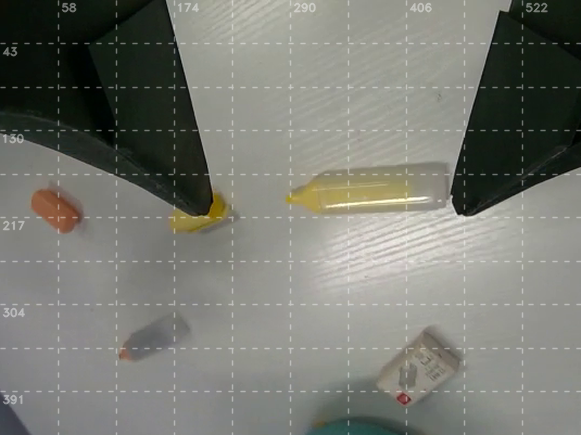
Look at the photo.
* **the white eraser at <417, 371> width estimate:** 32 mm.
